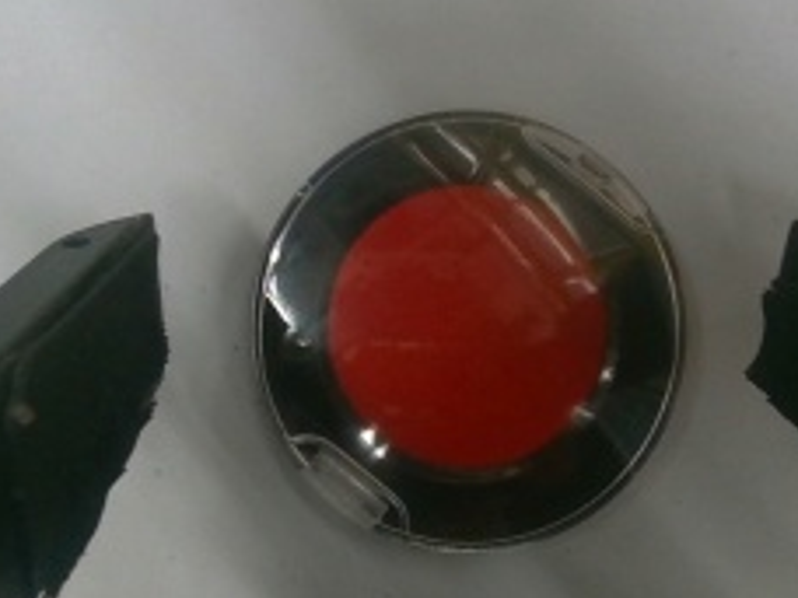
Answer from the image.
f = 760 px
Q1. gripper aperture needed for the small round tin near x=470, y=326?
A1. 60 millimetres

Q2. How much distance separates the camera from the small round tin near x=470, y=326?
A2. 107 millimetres

